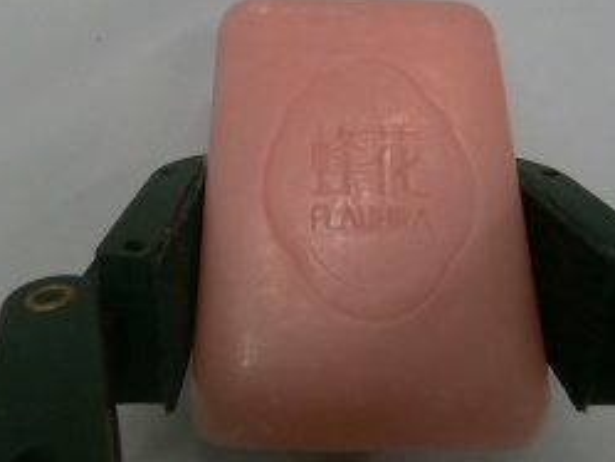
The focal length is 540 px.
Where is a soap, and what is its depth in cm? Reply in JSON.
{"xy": [371, 344], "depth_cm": 7.4}
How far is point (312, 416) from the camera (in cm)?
7.2
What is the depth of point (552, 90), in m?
0.124
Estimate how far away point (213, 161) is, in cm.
8.4
